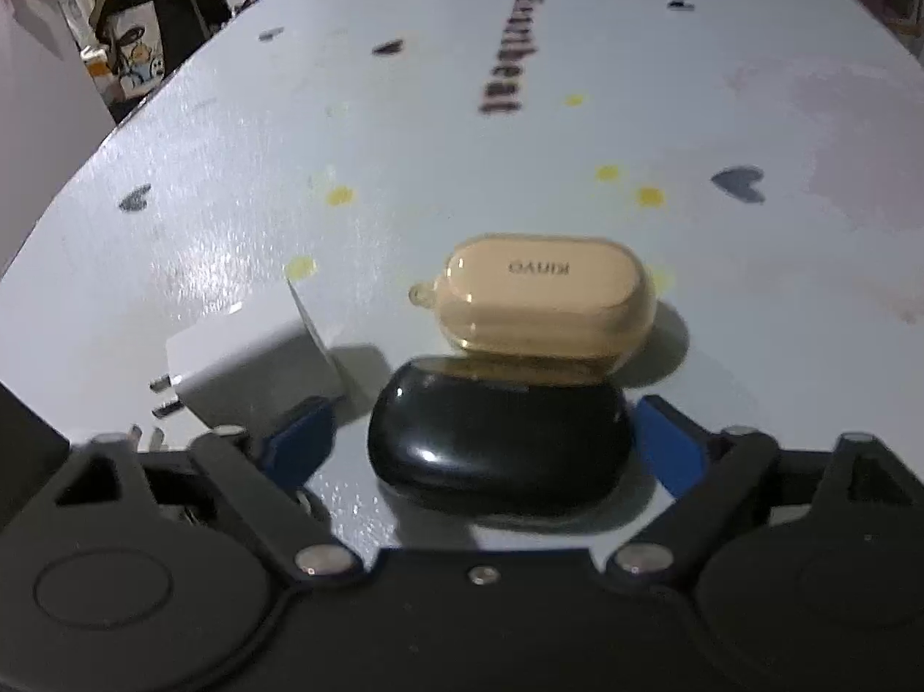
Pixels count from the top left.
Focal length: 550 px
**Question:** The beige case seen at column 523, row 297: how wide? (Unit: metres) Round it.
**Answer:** Approx. 0.04m.

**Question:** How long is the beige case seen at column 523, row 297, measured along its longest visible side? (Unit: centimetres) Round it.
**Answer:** Approx. 7cm.

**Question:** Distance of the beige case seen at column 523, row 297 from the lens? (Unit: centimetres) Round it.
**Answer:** Approx. 17cm.

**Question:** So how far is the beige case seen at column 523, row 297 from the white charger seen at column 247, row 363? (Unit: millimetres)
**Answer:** Approx. 88mm.

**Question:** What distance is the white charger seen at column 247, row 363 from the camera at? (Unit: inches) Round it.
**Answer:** Approx. 6in.

